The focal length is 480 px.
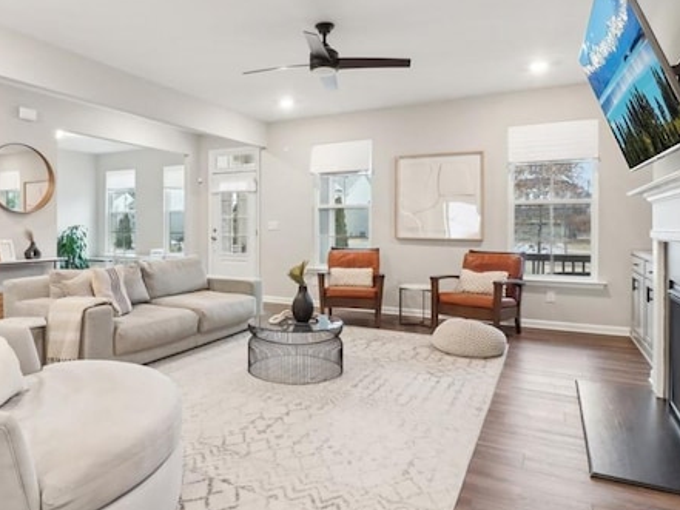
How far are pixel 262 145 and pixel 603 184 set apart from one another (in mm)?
4351

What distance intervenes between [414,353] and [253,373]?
1509 millimetres

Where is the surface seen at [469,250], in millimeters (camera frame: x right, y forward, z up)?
(1520, 6051, 62)

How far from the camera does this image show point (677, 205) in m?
2.89

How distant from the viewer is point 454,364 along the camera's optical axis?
13.6 feet

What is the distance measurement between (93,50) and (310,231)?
3739 mm

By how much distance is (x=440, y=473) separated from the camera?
7.72 ft

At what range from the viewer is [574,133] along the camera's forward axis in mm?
5614

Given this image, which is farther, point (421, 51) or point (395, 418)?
point (421, 51)

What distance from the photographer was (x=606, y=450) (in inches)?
105

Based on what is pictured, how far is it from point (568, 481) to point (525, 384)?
1418 mm

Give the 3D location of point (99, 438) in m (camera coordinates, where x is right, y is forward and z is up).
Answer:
(-0.79, 1.52, -0.61)

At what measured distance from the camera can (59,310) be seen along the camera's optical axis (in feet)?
10.6

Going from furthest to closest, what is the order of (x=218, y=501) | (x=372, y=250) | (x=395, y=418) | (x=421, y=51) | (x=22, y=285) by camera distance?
(x=372, y=250) > (x=421, y=51) > (x=22, y=285) > (x=395, y=418) > (x=218, y=501)

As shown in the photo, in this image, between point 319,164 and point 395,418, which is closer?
point 395,418

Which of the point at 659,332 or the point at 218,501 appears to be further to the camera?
the point at 659,332

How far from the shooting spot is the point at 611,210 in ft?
18.2

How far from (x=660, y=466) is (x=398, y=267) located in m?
4.12

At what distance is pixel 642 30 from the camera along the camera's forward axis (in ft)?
7.58

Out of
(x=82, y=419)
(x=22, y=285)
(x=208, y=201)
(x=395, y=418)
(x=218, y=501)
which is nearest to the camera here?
(x=82, y=419)

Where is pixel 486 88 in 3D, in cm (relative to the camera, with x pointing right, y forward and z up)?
(164, 573, 190)

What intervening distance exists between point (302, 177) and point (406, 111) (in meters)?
1.70

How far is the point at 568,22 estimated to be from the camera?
3989 mm
